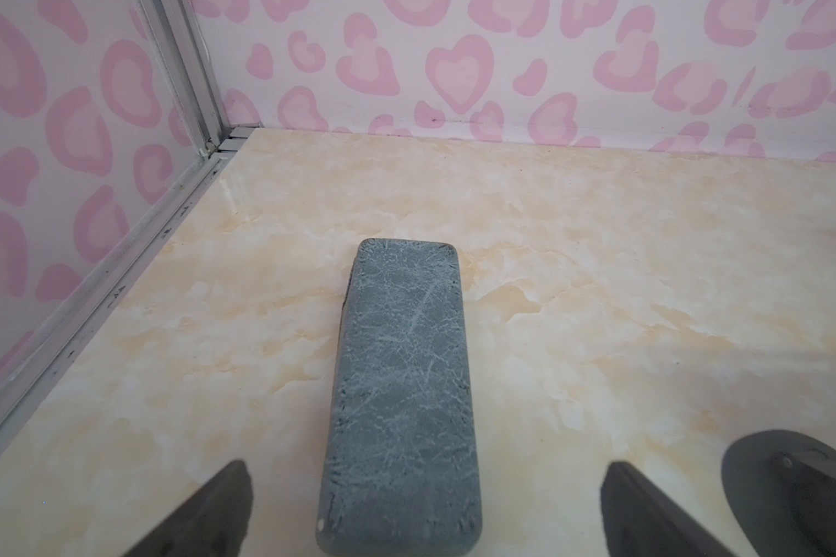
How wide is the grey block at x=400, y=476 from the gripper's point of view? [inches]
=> I'd estimate 2.6 in.
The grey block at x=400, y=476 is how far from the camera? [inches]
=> Roughly 6.0 in from the viewpoint.
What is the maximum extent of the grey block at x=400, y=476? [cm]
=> Around 15.7 cm long.
